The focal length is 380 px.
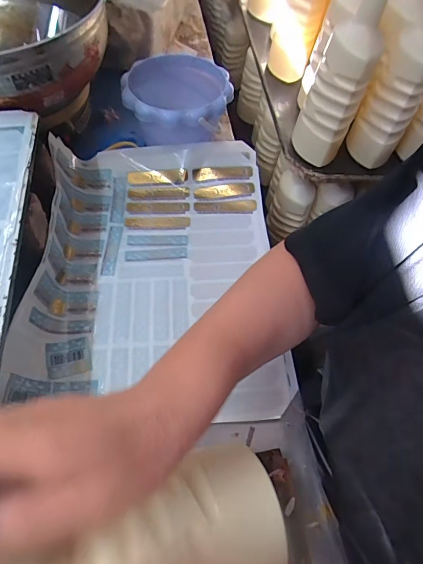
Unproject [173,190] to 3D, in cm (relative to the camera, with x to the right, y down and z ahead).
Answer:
(-5.7, -14.0, 57.6)

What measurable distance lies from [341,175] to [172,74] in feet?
0.998

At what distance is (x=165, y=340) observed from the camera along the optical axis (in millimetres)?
448

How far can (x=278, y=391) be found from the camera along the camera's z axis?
1.386 feet

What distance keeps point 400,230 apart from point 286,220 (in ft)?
1.595

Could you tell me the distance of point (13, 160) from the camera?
0.412m

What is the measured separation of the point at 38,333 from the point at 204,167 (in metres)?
0.331

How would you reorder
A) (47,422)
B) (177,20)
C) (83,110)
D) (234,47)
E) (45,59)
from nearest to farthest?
1. (47,422)
2. (45,59)
3. (83,110)
4. (177,20)
5. (234,47)

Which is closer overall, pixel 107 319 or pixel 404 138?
pixel 107 319

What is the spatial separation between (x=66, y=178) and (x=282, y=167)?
1.421 feet

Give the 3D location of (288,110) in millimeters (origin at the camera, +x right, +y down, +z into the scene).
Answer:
(143, -317, 692)

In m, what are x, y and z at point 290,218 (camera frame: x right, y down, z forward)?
(0.154, -0.123, 0.725)

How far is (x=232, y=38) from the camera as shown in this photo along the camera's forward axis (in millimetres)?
1043

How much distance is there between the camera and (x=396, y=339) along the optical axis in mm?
254

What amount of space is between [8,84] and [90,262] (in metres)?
0.222

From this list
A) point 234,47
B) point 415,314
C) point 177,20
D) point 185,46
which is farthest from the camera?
point 234,47

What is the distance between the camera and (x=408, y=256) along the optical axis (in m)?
0.258

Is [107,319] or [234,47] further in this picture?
[234,47]

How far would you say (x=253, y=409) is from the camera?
0.414 metres

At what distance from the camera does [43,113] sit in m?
0.495

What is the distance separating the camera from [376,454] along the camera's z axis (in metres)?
0.258

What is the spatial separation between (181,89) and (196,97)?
0.092 feet

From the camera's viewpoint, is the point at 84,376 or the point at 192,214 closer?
the point at 84,376
